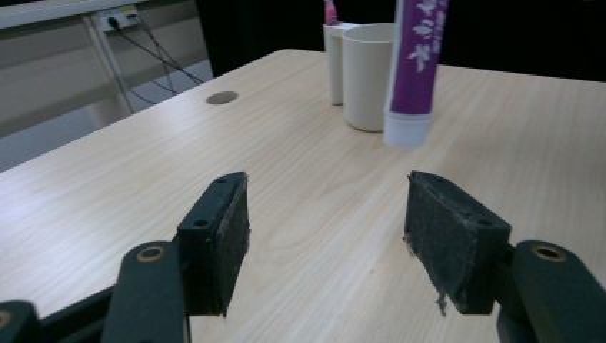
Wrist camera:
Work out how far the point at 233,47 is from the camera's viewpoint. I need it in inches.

About 55.8 inches.

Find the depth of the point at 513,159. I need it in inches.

Approximately 11.2 inches.

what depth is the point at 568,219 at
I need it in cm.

It's 22.2 centimeters away.

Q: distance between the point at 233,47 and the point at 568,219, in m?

That's roughly 1.433 meters.

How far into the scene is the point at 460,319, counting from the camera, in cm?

It's roughly 17.2 centimeters from the lens.

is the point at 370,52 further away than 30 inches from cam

nope

